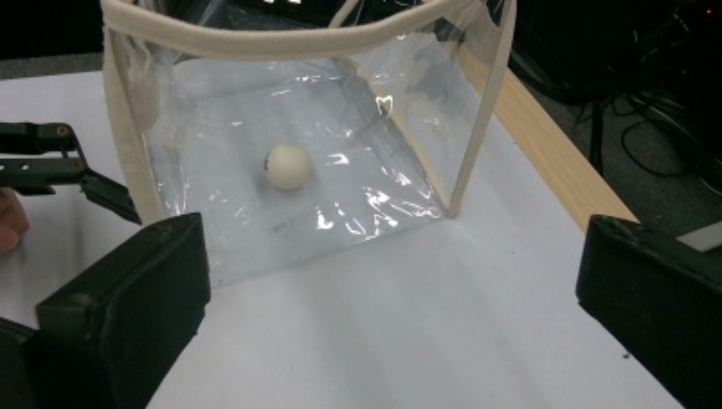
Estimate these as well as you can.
Roughly how far is the spot at column 562, row 112 from the spot at column 389, row 27 in the actual scene, in cm? Reply in plain English. Around 155 cm, point to point.
Does the gap between the lens and the spot at column 117, row 179 exceed 80 cm? no
distance camera the spot at column 278, row 110
Answer in cm. Reply in plain English. It's about 40 cm away.
From this vantage point, how far off is the spot at column 548, row 65, in cm? Reply in plain English. Roughly 152 cm from the viewpoint.
Camera distance of the spot at column 476, row 182, in cm? Reply in plain English. 39 cm from the camera.
